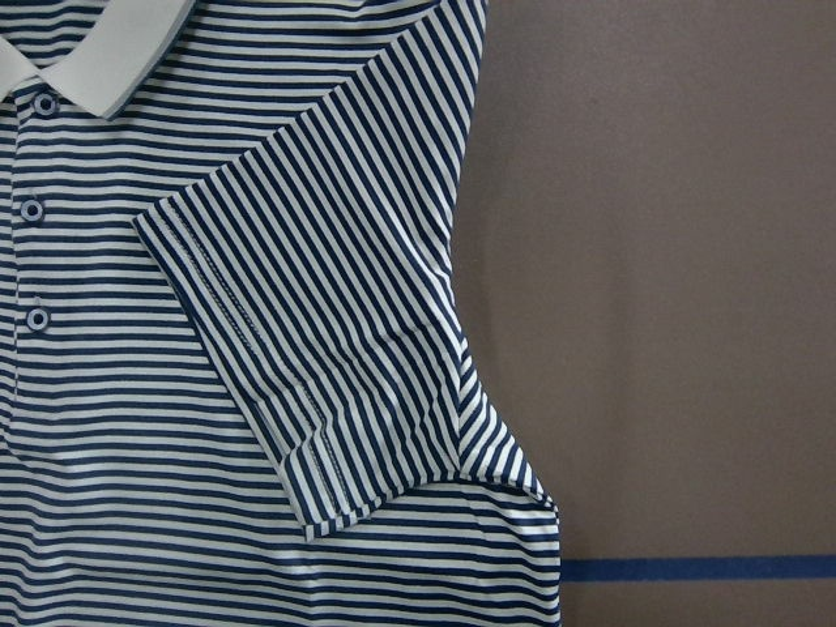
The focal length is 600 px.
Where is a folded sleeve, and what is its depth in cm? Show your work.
Pixel: (327, 302)
Opposite edges: (309, 108), (359, 522)
Apparent size = sqrt((359 - 309)^2 + (522 - 108)^2) = 417 px
True size ≈ 18.3 cm
Distance = focal length * true size / apparent size = 600 * 18.3 / 417 = 26.3 cm
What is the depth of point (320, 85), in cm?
27.1
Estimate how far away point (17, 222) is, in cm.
28.0
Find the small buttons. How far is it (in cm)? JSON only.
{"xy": [37, 210], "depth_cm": 28.0}
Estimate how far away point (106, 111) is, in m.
0.272
